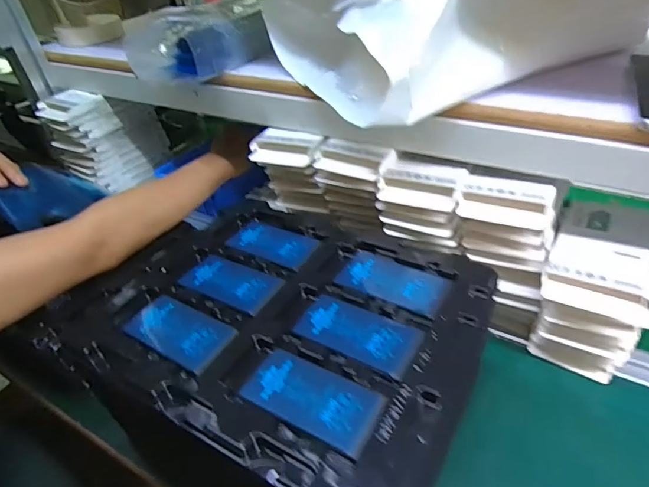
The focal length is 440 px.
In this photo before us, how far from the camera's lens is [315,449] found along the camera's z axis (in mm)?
249

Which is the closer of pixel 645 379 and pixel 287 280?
pixel 287 280

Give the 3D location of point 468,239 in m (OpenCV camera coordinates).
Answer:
(0.145, -0.004, 0.438)

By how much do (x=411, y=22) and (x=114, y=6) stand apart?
62.7 centimetres

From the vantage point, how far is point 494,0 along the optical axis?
409 mm

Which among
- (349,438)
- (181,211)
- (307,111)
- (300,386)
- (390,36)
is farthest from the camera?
(181,211)

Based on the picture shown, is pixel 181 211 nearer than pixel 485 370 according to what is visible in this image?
No

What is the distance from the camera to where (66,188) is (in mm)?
643

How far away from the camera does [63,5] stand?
0.751 metres

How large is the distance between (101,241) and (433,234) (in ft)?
1.133

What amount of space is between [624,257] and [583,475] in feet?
0.636

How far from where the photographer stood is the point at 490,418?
39.9 centimetres

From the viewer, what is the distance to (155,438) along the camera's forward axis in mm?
443

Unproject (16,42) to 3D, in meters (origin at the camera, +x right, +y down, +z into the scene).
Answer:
(-0.481, -0.312, 0.709)

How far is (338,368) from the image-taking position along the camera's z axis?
291 mm

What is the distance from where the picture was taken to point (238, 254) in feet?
1.305

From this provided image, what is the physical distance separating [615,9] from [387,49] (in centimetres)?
28.9

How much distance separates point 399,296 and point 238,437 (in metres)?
0.153

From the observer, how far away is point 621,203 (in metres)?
0.457

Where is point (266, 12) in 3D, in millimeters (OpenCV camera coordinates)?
(-63, -253, 493)

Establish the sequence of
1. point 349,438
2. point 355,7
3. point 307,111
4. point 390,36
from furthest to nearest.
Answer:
point 307,111 → point 355,7 → point 390,36 → point 349,438

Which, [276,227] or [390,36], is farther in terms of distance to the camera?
[276,227]

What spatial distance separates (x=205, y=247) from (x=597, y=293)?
13.94 inches
